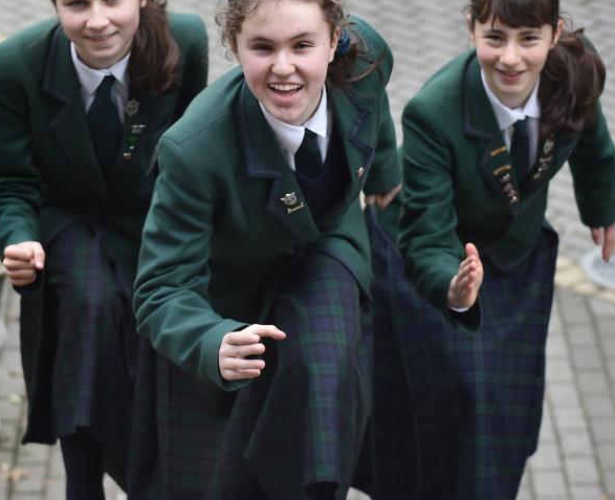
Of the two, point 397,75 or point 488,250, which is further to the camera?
point 397,75

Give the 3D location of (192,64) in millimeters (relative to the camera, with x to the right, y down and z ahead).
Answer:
(-364, -585, 8866)

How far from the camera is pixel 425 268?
8.35 m

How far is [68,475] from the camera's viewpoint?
895cm

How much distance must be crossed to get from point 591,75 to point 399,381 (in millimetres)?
1250

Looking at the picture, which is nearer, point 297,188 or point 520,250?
point 297,188

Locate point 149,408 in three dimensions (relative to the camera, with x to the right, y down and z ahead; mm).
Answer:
(-476, 476, 8452)

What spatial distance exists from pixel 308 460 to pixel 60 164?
4.97 feet

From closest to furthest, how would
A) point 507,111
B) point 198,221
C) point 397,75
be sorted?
point 198,221, point 507,111, point 397,75

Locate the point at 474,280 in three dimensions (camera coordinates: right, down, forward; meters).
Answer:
(0.46, 0.08, 7.71)

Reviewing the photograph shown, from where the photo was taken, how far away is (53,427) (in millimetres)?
8696

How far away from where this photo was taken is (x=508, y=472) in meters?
8.85

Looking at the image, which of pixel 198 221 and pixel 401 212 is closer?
pixel 198 221

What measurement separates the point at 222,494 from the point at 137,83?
1315 millimetres

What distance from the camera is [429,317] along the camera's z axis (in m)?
8.97

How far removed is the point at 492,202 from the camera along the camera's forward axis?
8816 millimetres

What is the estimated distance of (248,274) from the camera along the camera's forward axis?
799cm

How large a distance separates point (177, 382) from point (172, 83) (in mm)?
972

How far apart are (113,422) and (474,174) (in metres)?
1.35

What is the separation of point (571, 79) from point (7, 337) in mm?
4047

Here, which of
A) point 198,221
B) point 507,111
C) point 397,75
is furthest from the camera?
point 397,75

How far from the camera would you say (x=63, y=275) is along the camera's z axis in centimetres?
861

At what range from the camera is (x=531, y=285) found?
9.15m
